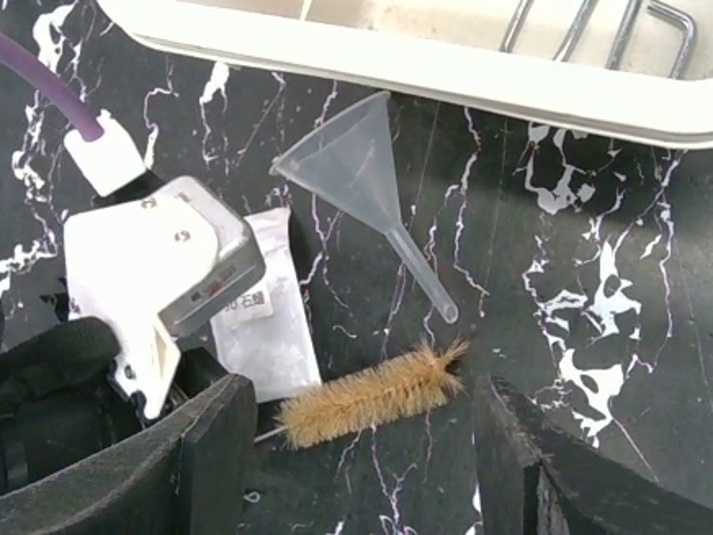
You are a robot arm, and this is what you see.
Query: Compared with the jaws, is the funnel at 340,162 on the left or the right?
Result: Left, that's it.
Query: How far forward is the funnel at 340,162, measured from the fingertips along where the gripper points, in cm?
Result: The funnel at 340,162: 19.4 centimetres.
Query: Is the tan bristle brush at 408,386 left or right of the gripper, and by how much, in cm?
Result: Should be 1.4 centimetres to the right.
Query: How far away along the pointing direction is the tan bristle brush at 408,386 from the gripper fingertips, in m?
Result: Around 0.101 metres to go.
